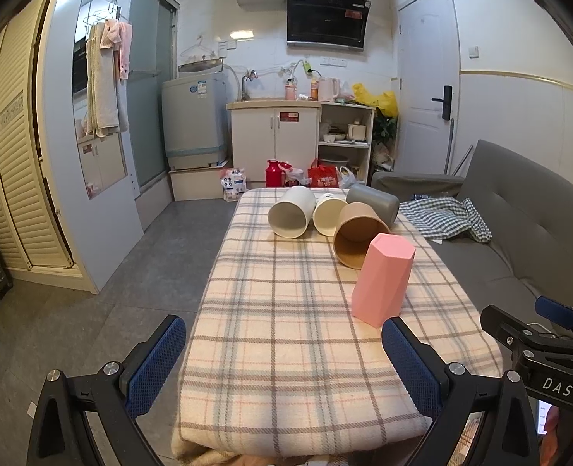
[request] Which of pixel (468, 346) and pixel (161, 184) is at the front, depth-wise?
[reply] Pixel (468, 346).
[request] Which of pixel (284, 245) and pixel (238, 354) is at the front, depth-wise?
[reply] Pixel (238, 354).
[request] Which of pixel (231, 87) and pixel (136, 318) is at the front, depth-wise?
[reply] Pixel (136, 318).
[request] Would you say pixel (179, 406) lies more than 10 cm from where the camera is? Return a boolean.
[reply] True
[request] How far is pixel (238, 354) away from pixel (231, 87) (centimetres)?
[reply] 231.2 cm.
[request] Report the point-to-point distance between pixel (468, 346) and pixel (284, 245). (in centimetres)
[reply] 32.6 cm.
